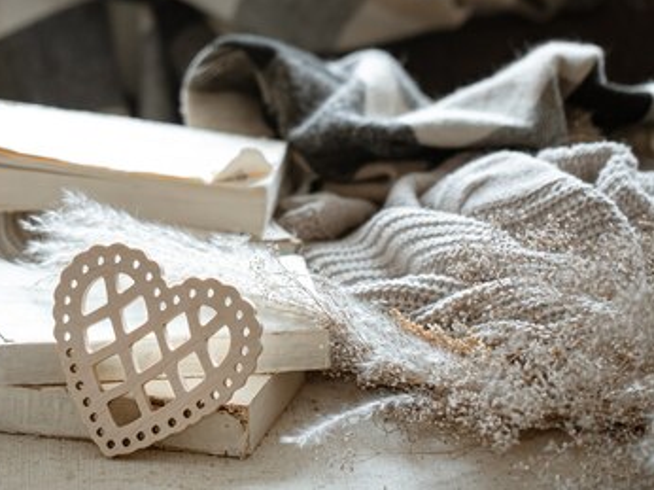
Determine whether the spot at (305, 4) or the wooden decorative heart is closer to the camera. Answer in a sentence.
Between the spot at (305, 4) and the wooden decorative heart, the one more in the foreground is the wooden decorative heart.

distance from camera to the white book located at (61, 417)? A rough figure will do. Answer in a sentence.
Measured from the camera, the white book located at (61, 417) is 117 cm away.

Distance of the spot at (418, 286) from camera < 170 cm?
Yep

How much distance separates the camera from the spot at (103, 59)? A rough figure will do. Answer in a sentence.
The spot at (103, 59) appears at a camera distance of 169 cm.

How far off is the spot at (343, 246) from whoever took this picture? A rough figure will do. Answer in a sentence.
From the lens, the spot at (343, 246) is about 131 cm away.

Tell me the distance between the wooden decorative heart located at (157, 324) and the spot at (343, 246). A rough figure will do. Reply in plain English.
Straight-line distance, the wooden decorative heart located at (157, 324) to the spot at (343, 246): 19 cm.

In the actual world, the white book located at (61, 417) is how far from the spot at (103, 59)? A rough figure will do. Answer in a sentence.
Measured point to point, the white book located at (61, 417) and the spot at (103, 59) are 56 cm apart.

